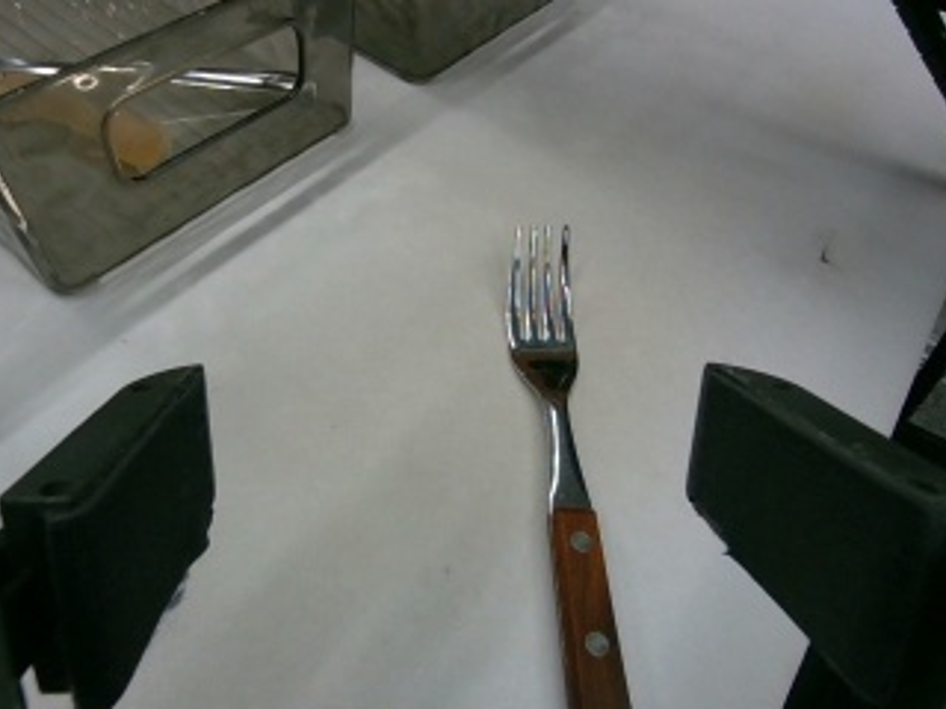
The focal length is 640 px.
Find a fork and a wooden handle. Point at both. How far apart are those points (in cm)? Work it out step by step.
Fork: pixel (539, 305), depth ≈ 23.9 cm
Wooden handle: pixel (595, 677), depth ≈ 15.9 cm
Difference across the image ≈ 9.9 cm
Depth difference = 23.9 − 15.9 = 8.0 cm
Distance = √(difference across the image² + depth difference²) = √(9.9² + 8.0²) = 12.7 cm
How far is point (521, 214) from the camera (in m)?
0.267
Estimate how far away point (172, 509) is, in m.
0.086
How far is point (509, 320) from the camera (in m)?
0.233
